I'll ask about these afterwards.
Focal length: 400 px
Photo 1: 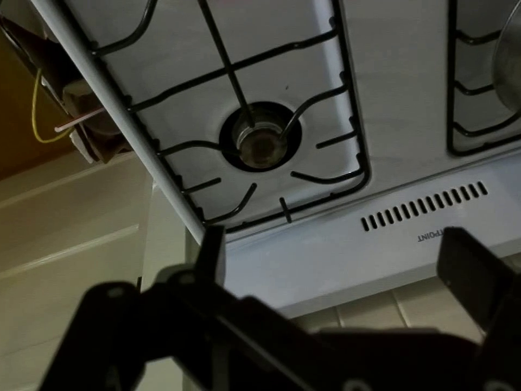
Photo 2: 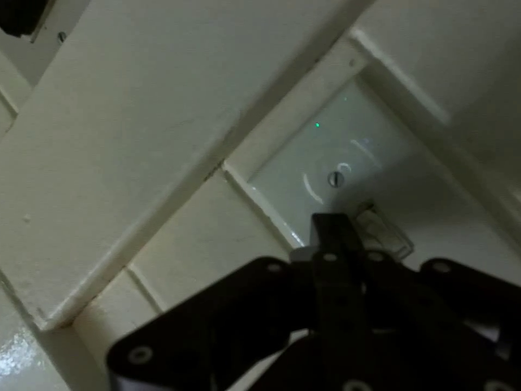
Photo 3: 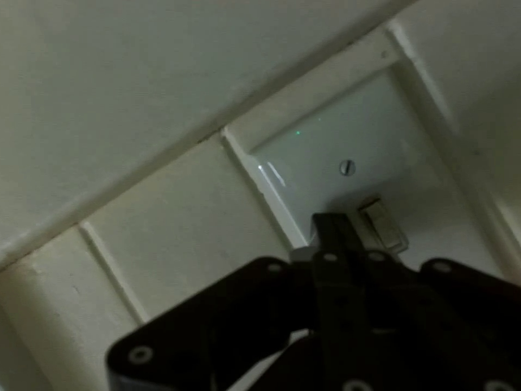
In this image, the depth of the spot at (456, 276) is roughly 116 millimeters.
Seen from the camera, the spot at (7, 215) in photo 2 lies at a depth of 229 millimeters.
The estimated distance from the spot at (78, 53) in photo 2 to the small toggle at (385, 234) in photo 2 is 170 millimeters.
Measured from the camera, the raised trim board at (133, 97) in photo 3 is 163 millimeters away.
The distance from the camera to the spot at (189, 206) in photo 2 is 204 millimeters.
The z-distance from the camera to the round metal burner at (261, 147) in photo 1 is 455 millimeters.
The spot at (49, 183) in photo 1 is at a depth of 1310 millimeters.
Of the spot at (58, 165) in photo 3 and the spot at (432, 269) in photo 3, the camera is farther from the spot at (58, 165) in photo 3.
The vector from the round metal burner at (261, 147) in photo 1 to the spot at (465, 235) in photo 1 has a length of 324 millimeters.
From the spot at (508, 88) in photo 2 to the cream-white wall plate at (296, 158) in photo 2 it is 84 millimeters.
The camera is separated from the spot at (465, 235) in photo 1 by 147 millimeters.
